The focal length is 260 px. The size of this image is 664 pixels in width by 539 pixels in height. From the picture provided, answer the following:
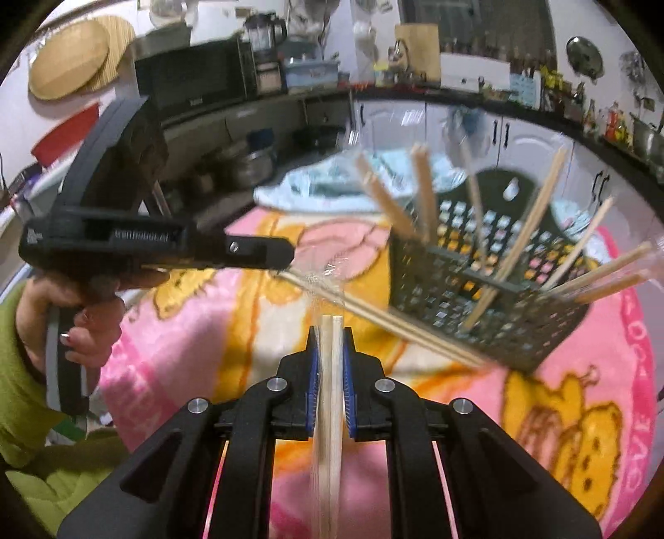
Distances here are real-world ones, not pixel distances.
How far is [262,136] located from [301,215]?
2.783ft

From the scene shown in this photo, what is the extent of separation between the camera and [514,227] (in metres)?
0.187

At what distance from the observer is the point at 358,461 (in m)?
0.162

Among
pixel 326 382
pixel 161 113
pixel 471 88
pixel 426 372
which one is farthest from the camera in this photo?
pixel 471 88

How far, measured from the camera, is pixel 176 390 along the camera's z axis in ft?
0.725

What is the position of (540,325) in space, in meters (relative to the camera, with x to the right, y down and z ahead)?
(0.170, 0.042, 0.149)

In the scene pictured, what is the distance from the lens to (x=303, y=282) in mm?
164

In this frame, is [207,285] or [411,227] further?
[207,285]

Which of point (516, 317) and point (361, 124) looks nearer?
point (516, 317)

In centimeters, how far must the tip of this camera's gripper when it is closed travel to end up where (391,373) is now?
12.1

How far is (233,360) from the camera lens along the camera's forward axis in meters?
0.249

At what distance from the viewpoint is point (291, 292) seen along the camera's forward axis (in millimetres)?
315

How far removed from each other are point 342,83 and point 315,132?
0.376 m

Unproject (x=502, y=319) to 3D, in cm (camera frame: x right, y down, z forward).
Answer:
(14.4, 3.9, 17.4)

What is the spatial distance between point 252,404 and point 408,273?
17.4cm

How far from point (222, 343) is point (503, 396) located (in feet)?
0.991

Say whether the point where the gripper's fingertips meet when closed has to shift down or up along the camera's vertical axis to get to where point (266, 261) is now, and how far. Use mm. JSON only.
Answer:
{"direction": "up", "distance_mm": 44}

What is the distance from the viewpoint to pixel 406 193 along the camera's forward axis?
41.3 cm

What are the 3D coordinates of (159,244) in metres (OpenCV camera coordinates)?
(-0.071, -0.012, 0.089)

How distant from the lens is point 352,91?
3.945ft

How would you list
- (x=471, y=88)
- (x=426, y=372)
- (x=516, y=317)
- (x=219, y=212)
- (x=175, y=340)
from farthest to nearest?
(x=471, y=88) > (x=219, y=212) > (x=175, y=340) > (x=426, y=372) > (x=516, y=317)

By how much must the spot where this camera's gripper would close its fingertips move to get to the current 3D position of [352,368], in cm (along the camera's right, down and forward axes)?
(0.7, -0.1, -3.9)

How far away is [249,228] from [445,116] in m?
1.190

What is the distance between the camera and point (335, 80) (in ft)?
3.753

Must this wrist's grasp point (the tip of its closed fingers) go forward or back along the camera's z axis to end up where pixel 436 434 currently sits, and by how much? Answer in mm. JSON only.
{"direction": "back", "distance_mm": 67}

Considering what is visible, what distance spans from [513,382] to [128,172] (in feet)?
1.176

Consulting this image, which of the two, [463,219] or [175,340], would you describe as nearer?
[463,219]
